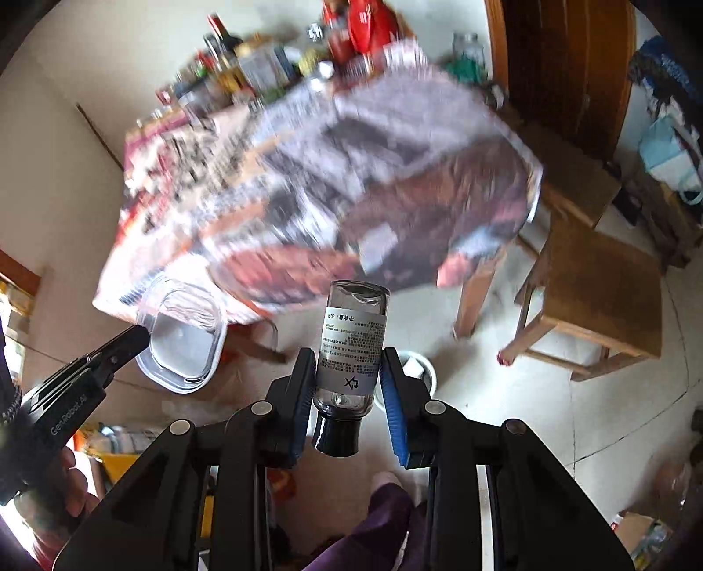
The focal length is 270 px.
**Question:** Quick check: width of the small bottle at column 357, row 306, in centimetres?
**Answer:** 2.5

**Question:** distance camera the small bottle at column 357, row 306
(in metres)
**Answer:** 0.112

